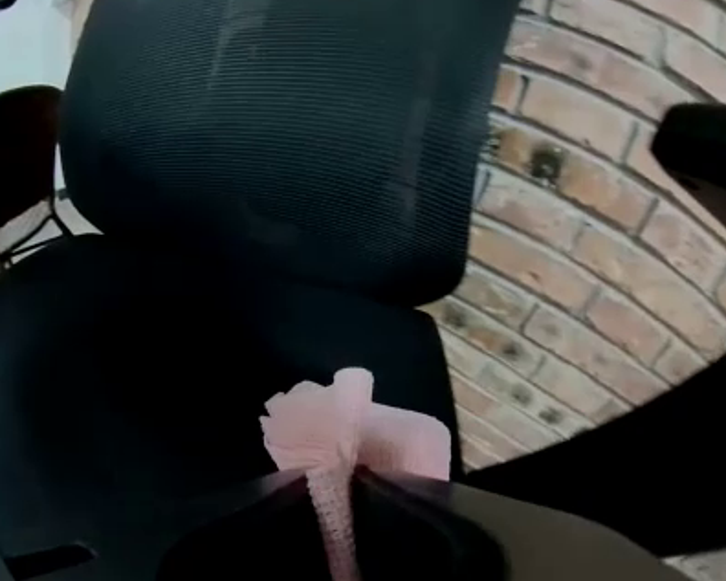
From where the picture was taken, point column 576, row 394 is about 31.1 cm away.
The camera sees point column 457, row 371 at a depth of 40.7 cm.
Looking through the camera, point column 560, row 274 is about 28.6 cm away.
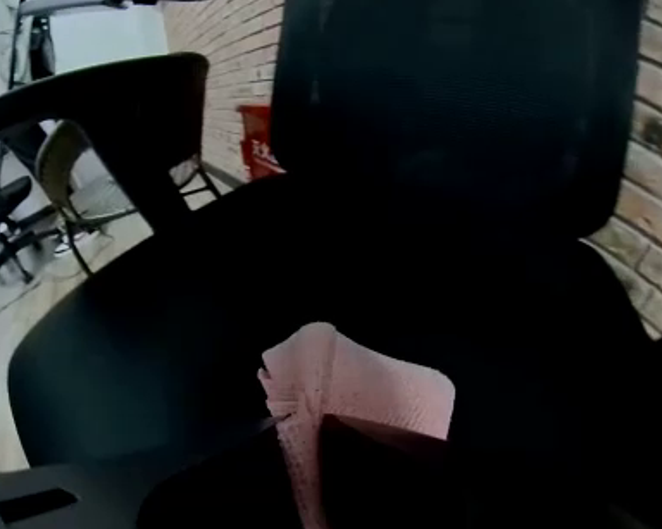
From where the picture was taken, point column 112, row 211 is about 49.0 cm away.
The camera sees point column 200, row 131 at a depth of 60.1 cm.
Looking through the camera, point column 452, row 142 is about 27.6 cm away.
